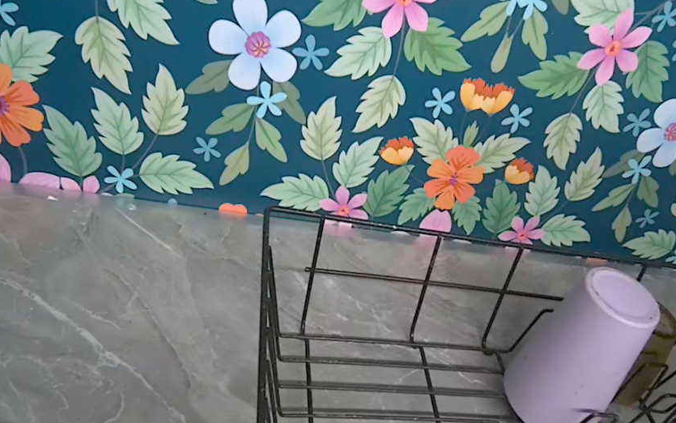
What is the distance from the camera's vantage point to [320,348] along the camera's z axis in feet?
1.657

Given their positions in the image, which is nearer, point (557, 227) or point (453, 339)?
point (453, 339)

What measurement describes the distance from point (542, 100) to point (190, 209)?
413 mm

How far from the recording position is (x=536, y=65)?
23.03 inches

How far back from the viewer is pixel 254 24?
53.7 centimetres

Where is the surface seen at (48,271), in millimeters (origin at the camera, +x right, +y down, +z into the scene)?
(-264, 52, 506)

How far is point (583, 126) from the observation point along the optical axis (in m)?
0.633

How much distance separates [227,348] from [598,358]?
0.311 meters

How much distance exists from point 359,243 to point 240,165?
0.522ft

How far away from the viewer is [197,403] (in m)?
0.438

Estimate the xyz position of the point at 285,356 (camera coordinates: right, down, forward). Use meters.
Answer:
(-0.048, 0.123, 0.488)

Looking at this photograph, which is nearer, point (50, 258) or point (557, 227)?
point (50, 258)

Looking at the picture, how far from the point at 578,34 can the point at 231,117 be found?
1.236 ft

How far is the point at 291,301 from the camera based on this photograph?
1.781 ft

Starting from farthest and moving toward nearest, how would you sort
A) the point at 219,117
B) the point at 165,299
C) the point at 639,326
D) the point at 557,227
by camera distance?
the point at 557,227 > the point at 219,117 > the point at 165,299 > the point at 639,326

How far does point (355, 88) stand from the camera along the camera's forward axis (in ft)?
1.914

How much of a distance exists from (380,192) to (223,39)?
0.790ft

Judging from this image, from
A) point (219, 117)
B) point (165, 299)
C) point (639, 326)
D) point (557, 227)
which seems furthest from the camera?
point (557, 227)

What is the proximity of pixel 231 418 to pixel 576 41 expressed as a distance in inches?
19.29

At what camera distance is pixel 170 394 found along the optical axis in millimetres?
438

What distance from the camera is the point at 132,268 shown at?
0.529 metres

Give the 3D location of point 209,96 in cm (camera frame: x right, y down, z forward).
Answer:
(-13.2, -10.9, 57.3)

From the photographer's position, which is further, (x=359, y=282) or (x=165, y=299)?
(x=359, y=282)
